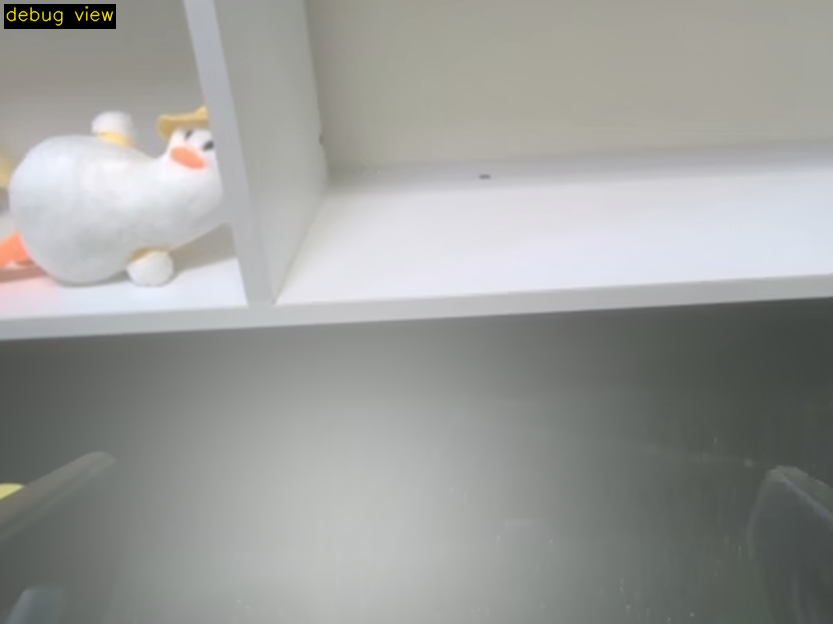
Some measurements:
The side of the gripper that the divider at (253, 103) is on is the left.
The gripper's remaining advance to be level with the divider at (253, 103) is 231 mm.
